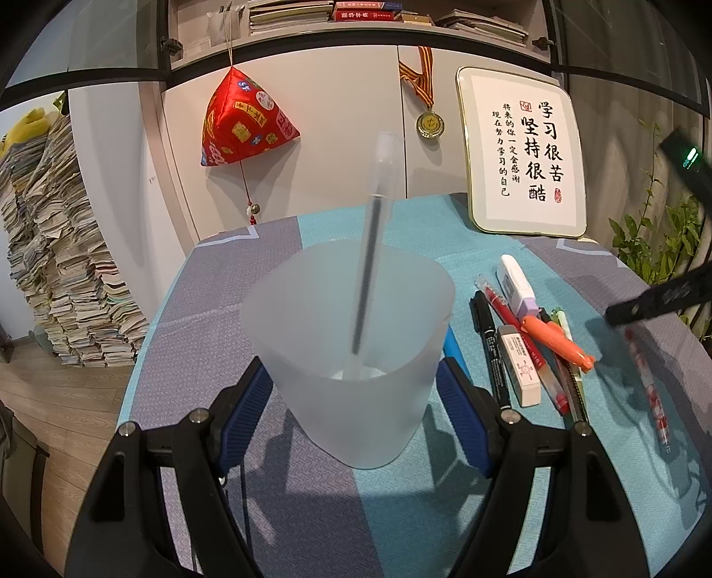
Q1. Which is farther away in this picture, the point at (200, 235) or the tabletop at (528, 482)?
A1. The point at (200, 235).

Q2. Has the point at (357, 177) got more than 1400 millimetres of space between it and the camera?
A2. No.

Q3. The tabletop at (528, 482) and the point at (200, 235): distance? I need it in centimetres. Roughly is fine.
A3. Approximately 70 centimetres.

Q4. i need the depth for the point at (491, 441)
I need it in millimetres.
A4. Approximately 64 millimetres.

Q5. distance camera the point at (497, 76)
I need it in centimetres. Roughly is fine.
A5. Approximately 25 centimetres.

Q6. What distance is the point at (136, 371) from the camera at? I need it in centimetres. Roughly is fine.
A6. Approximately 17 centimetres.

